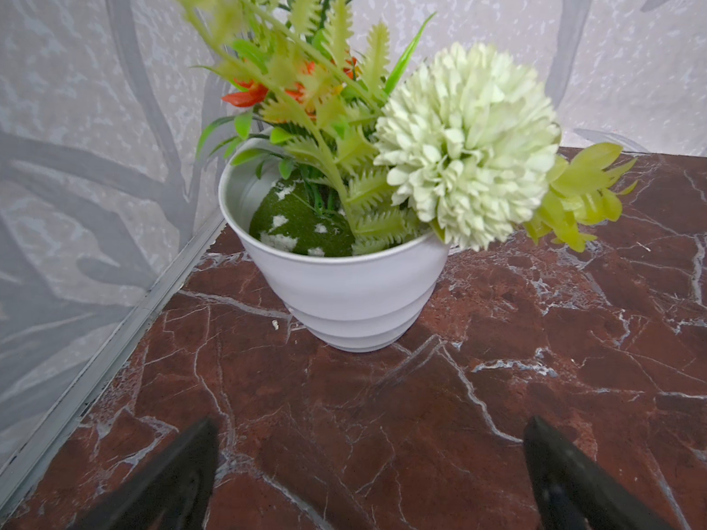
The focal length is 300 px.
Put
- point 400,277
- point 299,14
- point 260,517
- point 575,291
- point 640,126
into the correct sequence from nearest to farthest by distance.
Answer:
point 299,14
point 400,277
point 260,517
point 575,291
point 640,126

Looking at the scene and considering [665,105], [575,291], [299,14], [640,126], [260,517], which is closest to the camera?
[299,14]

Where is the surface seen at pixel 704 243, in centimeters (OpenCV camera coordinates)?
(31.3, -1.8, 24.6)

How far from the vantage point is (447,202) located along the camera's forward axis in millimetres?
93

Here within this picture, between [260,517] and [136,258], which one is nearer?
[260,517]

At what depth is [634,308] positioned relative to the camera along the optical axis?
215mm

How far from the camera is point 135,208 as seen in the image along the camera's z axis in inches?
12.40

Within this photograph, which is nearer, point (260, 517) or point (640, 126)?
point (260, 517)

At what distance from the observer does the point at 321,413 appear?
0.641 ft

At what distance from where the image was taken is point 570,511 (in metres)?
0.074

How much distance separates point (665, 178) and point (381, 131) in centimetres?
38.7

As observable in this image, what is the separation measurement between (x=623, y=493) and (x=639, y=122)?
46.1 centimetres

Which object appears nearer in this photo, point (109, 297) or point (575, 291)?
point (575, 291)

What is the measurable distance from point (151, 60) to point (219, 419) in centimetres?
32.3

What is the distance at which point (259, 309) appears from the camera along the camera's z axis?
9.82 inches

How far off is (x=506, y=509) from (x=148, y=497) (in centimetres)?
16.8

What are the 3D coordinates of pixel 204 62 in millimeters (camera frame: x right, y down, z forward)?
(-176, -226, 369)

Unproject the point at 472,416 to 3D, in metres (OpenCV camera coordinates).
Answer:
(0.074, 0.089, 0.183)

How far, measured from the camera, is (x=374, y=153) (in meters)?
0.105

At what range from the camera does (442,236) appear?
0.339 feet

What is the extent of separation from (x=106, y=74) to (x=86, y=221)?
121 mm

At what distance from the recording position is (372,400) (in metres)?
0.196

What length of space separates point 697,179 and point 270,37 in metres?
0.444
